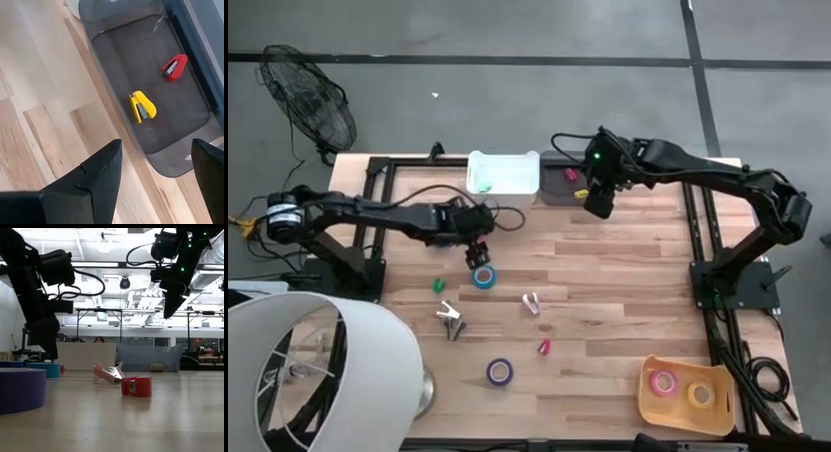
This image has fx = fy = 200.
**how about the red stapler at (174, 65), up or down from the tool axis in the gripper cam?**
Up.

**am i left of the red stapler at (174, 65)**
Yes.

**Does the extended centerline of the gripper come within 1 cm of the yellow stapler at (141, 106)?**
No.

